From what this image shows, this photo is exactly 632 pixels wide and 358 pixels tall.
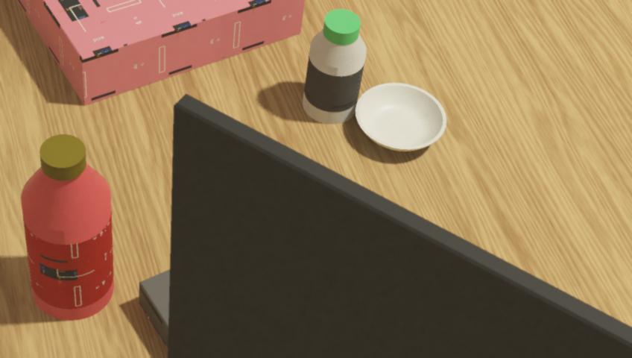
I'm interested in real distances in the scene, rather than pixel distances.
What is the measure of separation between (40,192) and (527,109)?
47.4cm

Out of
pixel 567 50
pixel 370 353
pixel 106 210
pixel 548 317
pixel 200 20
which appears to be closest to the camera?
pixel 548 317

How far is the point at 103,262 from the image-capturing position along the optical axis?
88.0cm

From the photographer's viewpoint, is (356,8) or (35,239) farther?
(356,8)

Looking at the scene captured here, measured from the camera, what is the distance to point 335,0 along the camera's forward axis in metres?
1.18

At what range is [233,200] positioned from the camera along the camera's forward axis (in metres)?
0.48

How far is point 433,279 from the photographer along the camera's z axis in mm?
441

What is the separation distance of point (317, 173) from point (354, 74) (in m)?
0.60

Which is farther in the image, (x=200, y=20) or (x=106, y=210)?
(x=200, y=20)

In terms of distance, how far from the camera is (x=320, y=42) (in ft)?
3.35

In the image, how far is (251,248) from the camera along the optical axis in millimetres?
490

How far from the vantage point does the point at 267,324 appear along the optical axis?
0.52 m

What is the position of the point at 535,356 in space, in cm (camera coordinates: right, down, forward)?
(7.8, 6.3, 43.7)

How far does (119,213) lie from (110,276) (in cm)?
8.6

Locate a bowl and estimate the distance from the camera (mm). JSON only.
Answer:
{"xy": [400, 116], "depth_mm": 1079}

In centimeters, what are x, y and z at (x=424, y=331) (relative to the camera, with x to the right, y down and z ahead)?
(4.1, 5.7, 46.3)

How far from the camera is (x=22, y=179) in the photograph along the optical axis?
99.4 centimetres

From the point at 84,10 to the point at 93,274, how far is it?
276 millimetres
